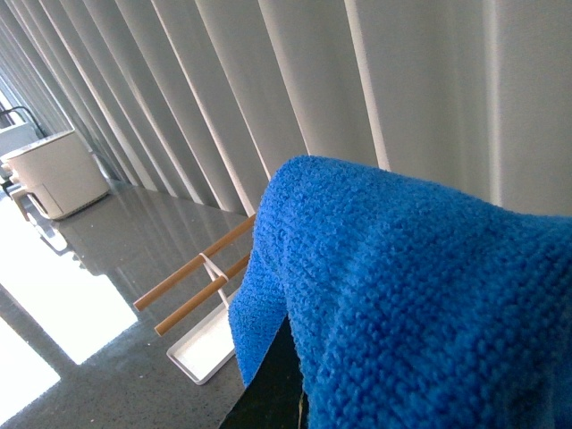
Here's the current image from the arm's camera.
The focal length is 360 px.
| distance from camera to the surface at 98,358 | 65.5 cm |
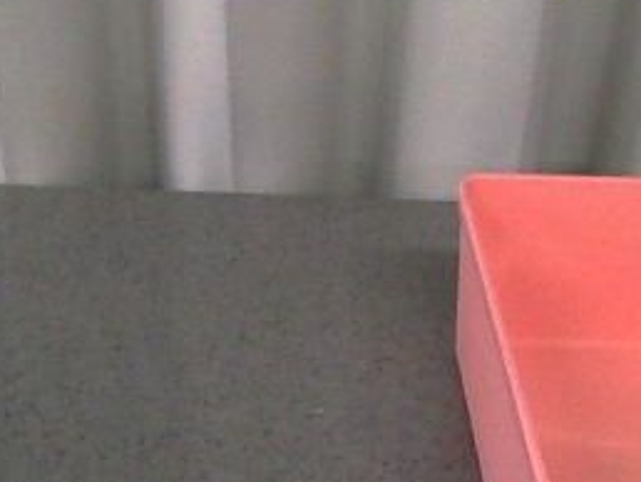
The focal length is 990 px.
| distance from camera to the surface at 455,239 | 67.0 cm |
